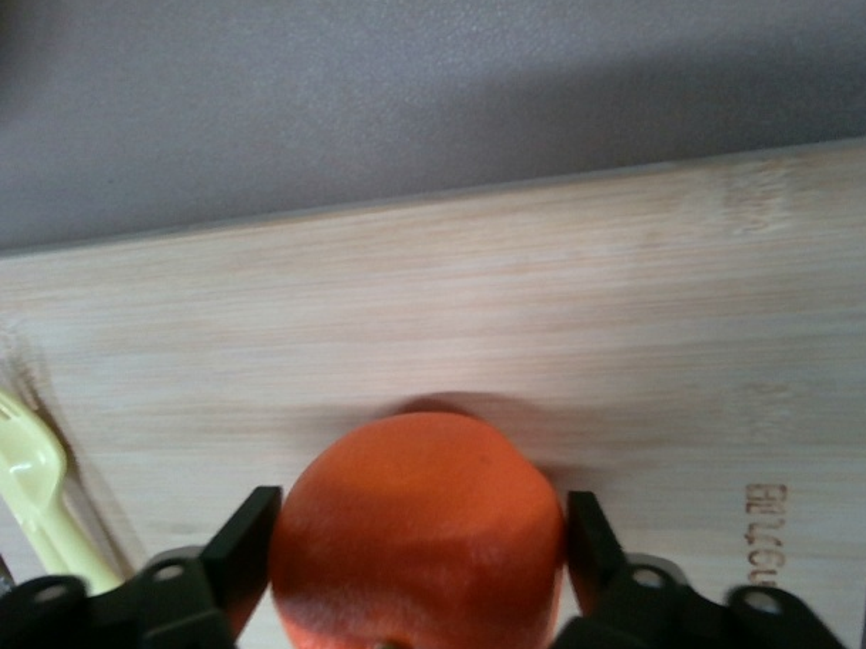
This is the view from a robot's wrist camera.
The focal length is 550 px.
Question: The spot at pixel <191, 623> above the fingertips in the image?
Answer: no

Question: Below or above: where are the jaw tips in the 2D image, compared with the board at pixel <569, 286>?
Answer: below

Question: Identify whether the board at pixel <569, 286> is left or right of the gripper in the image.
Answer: right

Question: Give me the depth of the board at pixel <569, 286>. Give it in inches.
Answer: 5.5 inches

